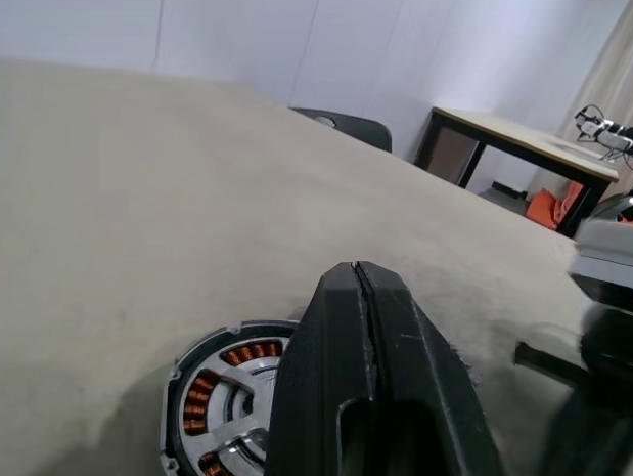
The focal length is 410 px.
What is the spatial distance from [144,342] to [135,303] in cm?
3.0

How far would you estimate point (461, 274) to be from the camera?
0.359 m

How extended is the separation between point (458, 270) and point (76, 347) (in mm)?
303

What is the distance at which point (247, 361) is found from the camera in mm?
163

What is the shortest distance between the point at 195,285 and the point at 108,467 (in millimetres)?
115

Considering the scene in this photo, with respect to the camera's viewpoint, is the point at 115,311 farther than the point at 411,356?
Yes

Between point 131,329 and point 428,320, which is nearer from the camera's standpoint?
point 428,320

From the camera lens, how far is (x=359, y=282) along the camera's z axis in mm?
84

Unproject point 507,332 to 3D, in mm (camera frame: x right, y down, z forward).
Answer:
(141, 69, 293)

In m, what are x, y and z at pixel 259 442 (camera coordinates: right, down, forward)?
(-0.020, 0.071, 0.138)

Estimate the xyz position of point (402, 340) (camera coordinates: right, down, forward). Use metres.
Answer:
(0.014, 0.017, 0.066)

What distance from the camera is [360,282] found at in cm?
8.4

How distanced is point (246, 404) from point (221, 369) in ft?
0.055

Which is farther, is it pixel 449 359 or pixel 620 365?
pixel 620 365

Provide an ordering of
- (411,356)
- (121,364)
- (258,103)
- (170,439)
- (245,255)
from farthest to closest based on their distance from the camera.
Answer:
(258,103)
(245,255)
(121,364)
(170,439)
(411,356)

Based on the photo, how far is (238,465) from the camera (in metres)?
0.130

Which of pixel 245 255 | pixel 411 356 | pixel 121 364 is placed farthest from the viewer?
pixel 245 255

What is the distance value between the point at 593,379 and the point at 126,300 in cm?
23.1

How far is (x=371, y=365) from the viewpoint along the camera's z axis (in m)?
0.062

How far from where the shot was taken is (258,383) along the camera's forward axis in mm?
154

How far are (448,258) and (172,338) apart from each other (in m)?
0.272

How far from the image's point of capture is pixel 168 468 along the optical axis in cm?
12.5

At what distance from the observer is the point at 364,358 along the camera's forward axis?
6.3 centimetres
